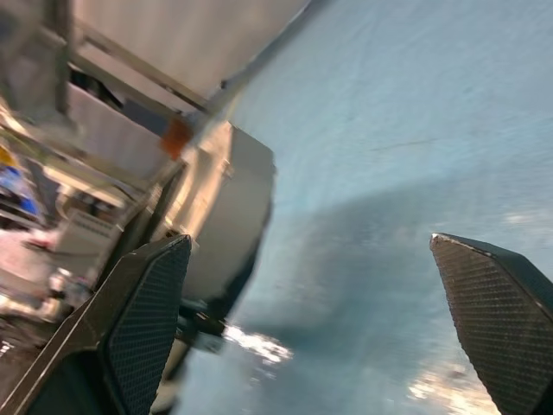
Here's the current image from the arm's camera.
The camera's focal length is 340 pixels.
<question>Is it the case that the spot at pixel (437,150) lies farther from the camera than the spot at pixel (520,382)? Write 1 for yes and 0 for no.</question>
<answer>1</answer>
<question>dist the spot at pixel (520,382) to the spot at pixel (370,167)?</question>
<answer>183 mm</answer>
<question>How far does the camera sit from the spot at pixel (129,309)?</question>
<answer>65 mm</answer>
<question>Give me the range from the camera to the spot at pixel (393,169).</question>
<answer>217 mm</answer>
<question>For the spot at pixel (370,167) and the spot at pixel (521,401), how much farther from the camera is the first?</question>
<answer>171 mm</answer>
